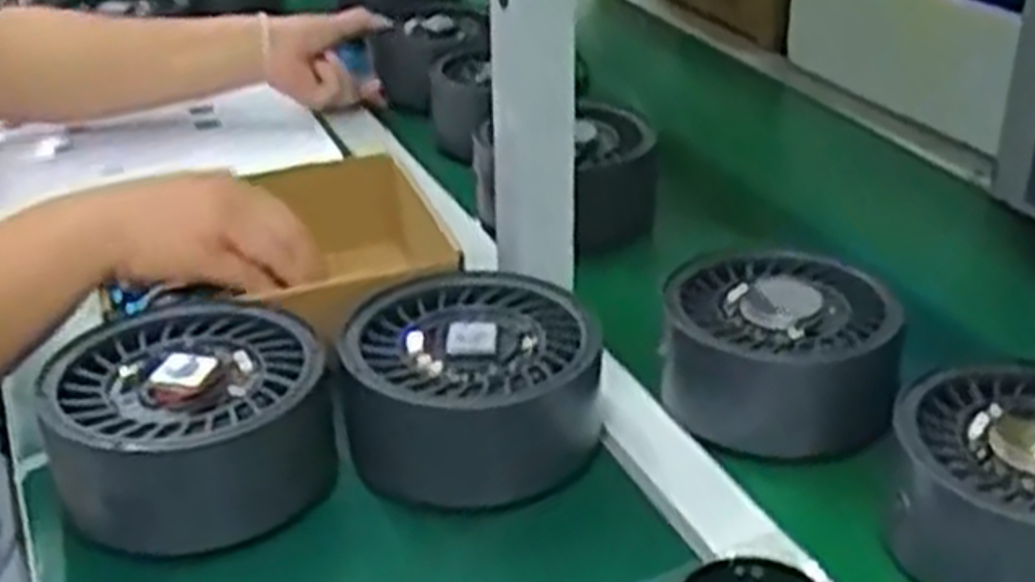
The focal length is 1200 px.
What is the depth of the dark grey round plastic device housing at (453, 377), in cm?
66.7
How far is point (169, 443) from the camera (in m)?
0.60
